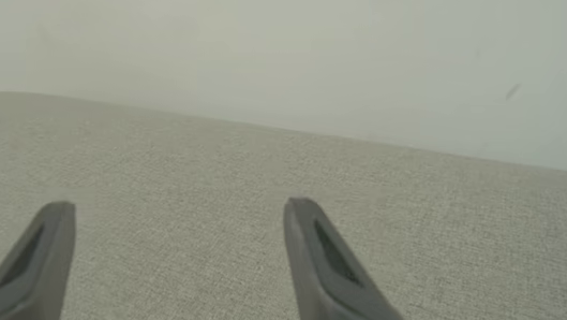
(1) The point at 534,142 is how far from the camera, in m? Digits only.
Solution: 0.532
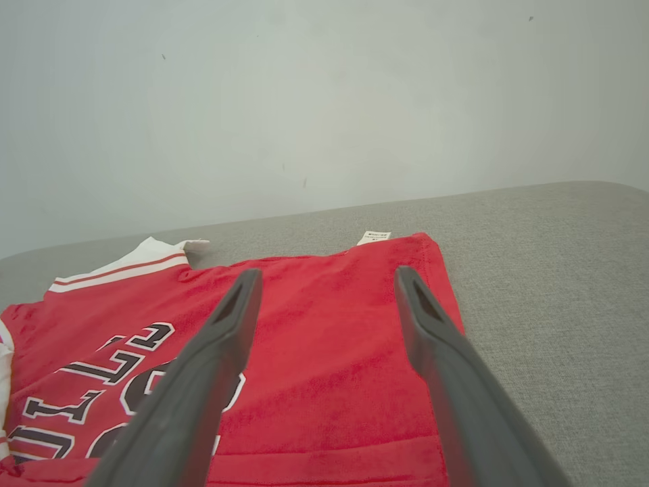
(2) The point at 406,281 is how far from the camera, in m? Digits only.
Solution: 0.101
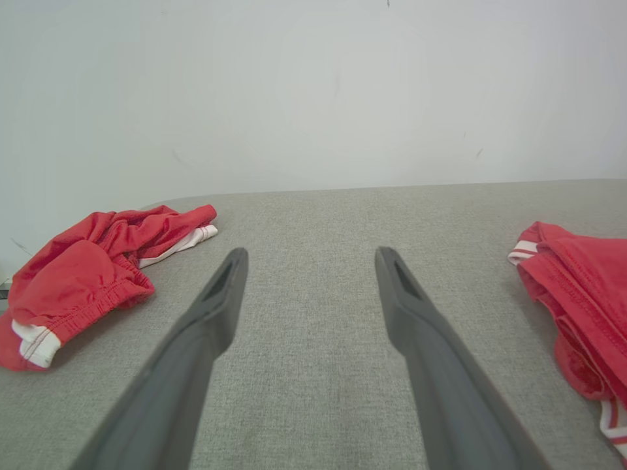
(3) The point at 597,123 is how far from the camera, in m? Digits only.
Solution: 0.577
